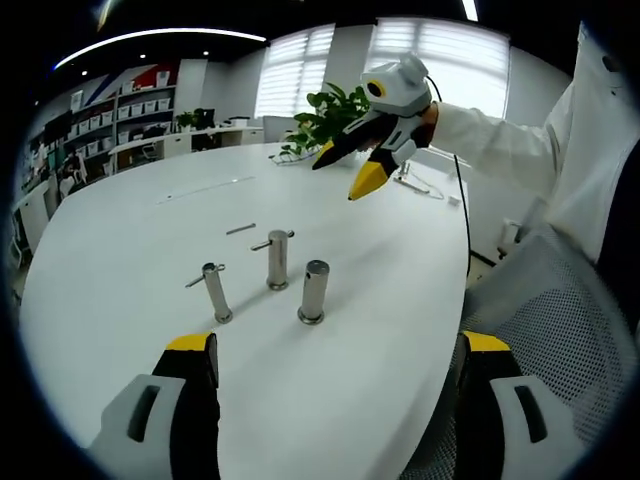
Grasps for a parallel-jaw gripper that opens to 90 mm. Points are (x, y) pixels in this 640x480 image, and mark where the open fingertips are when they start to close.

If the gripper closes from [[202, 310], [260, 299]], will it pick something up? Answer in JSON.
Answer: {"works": false, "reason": "finger_hits_object"}

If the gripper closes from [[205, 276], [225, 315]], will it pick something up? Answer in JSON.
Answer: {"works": true}

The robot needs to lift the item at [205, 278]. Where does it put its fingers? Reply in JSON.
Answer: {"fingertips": [[172, 311], [250, 281]]}

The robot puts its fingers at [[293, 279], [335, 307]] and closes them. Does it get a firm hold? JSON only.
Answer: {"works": true}

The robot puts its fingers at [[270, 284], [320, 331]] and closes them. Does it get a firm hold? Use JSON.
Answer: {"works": false, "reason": "slips"}

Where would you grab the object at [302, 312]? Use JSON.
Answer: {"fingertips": [[291, 288], [336, 296]]}

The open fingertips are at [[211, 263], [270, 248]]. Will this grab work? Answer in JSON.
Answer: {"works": false, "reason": "slips"}

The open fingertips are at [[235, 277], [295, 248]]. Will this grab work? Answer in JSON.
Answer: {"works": true}

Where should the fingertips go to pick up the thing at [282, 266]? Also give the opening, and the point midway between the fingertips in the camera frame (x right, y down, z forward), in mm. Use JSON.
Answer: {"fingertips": [[265, 250], [294, 265]], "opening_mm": 39, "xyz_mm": [-58, 15, 220]}

